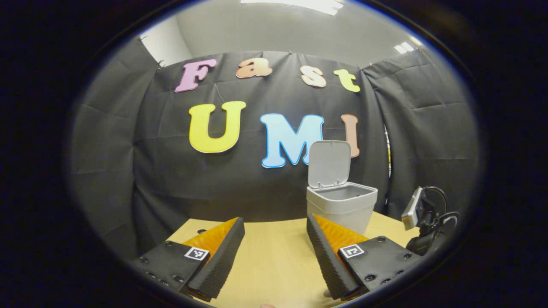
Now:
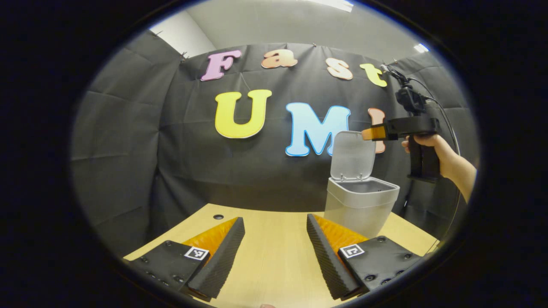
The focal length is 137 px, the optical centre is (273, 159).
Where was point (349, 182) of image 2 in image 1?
[327, 189]
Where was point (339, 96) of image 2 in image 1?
[313, 104]
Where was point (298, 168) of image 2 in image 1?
[275, 179]
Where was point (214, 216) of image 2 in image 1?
[198, 231]
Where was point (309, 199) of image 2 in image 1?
[289, 209]
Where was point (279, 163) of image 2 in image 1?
[256, 175]
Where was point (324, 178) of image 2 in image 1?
[302, 187]
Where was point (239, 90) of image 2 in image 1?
[213, 102]
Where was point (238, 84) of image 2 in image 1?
[212, 95]
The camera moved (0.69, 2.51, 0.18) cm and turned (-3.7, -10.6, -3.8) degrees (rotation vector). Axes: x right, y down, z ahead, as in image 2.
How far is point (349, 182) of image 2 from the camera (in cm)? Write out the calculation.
In image 1: (327, 189)
Lens distortion: too large to triangulate
Estimated depth ≈ 48.7 cm
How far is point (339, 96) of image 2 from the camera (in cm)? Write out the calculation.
In image 1: (313, 104)
Lens distortion: too large to triangulate
Estimated depth ≈ 69.1 cm
